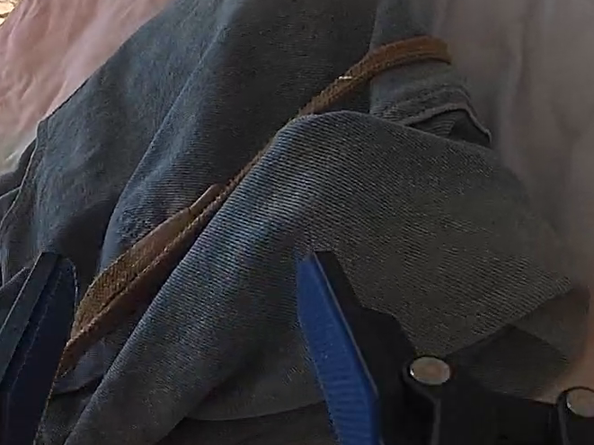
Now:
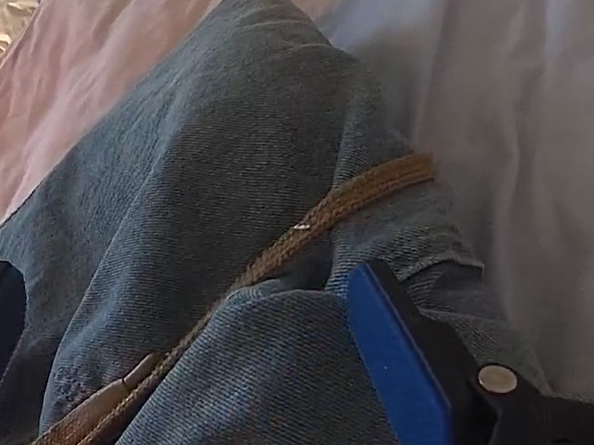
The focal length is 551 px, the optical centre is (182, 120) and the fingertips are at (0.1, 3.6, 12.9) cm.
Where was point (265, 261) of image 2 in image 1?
[313, 106]
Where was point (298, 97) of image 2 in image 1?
out of view
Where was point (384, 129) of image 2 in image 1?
[409, 17]
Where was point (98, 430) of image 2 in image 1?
[164, 253]
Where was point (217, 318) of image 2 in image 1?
[278, 137]
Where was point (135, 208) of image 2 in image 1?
[198, 70]
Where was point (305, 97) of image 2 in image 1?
out of view
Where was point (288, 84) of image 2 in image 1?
out of view
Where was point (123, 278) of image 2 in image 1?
[188, 125]
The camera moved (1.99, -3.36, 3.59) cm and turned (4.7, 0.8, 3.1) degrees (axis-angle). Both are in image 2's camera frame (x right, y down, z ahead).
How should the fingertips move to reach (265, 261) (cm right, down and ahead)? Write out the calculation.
Same point in image 1: (313, 106)
Lens distortion: small
Corrected for the turn = (313, 106) rotated by (-4.7, -0.8, -3.1) degrees = (305, 144)
Parallax in y = 144 - 261 = -117 px
Pixels from centre = 144 - 120 = 24 px
Depth = (focal length × move down - pixels from centre × move ahead) / parallax = (551 × (-3.36) - 24 × 3.59) / (-117) = (-1851.36 - 86.16) / (-117) = -1937.52 / (-117) = 16.6 cm
Right of the camera ≈ 2.6 cm
Down from the camera ≈ 4.4 cm
From the fingertips = (right, down, depth) - fingertips = (2.6, 4.4, 16.6) - (0.1, 3.6, 12.9) = (2.5, 0.8, 3.7) cm
Would closing now pinch that exact spot? no
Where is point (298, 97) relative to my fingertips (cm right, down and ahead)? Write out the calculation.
Same point in image 1: out of view, so can't triangulate
Depth by eye ≈ 20.1 cm
Right of the camera = (x - centre x) × depth / focal length = (298 - 182) × 20.1 / 551 = 4.2 cm
Down from the camera = (y - centre y) × depth / focal length = (97 - 120) × 20.1 / 551 = -0.8 cm
From the fingertips = (right, down, depth) - fingertips = (4.2, -0.8, 20.1) - (0.1, 3.6, 12.9) = (4.1, -4.4, 7.2) cm
Would closing now pinch that exact spot? no
